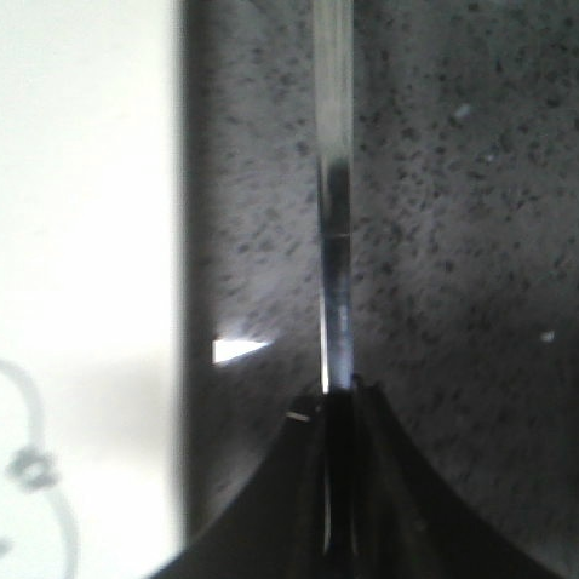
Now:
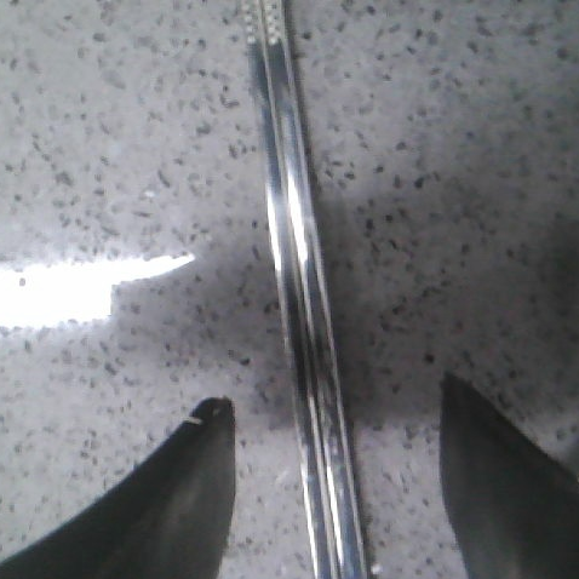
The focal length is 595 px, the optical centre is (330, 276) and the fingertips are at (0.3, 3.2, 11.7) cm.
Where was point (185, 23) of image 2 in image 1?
[556, 2]
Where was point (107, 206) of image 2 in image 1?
[444, 164]
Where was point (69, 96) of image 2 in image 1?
[433, 59]
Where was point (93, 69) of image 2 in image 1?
[461, 36]
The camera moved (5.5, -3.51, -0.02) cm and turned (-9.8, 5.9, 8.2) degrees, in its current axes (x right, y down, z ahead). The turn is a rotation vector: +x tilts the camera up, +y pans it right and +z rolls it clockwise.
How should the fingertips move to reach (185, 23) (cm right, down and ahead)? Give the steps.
Match in image 1: (556, 2)
Lens distortion: small
Corrected for the turn = (556, 2) rotated by (9.8, -5.9, -8.2) degrees = (457, -150)
Parallax in x = 457 - 185 = 272 px
Pixels from centre = 457 - 330 = 127 px
Depth = (focal length · move right - pixels from centre · move ahead) / parallax = (595 · 5.5 - 127 · (-0.02)) / 272 = (3272.5 - (-2.54)) / 272 = 3275.04 / 272 = 12.0 cm
Right of the camera = (x - centre x) · depth / focal length = (185 - 330) · 12.0 / 595 = -2.9 cm
Down from the camera = (y - centre y) · depth / focal length = (23 - 276) · 12.0 / 595 = -5.1 cm
Offset = (right, down, depth) - fingertips = (-2.9, -5.1, 12.0) - (0.3, 3.2, 11.7) = (-3.2, -8.3, 0.3) cm
Between the fingers? no
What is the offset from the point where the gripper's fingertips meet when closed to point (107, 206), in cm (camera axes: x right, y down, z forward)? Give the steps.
Match in image 1: (444, 164)
Lens distortion: small
Corrected for the turn = (444, 164) rotated by (9.8, -5.9, -8.2) degrees = (361, 45)
Parallax in x = 361 - 107 = 254 px
Pixels from centre = 361 - 330 = 31 px
Depth = (focal length · move right - pixels from centre · move ahead) / parallax = (595 · 5.5 - 31 · (-0.02)) / 254 = (3272.5 - (-0.62)) / 254 = 3273.12 / 254 = 12.9 cm
Right of the camera = (x - centre x) · depth / focal length = (107 - 330) · 12.9 / 595 = -4.8 cm
Down from the camera = (y - centre y) · depth / focal length = (206 - 276) · 12.9 / 595 = -1.5 cm
Offset = (right, down, depth) - fingertips = (-4.8, -1.5, 12.9) - (0.3, 3.2, 11.7) = (-5.1, -4.7, 1.2) cm
Between the fingers? no
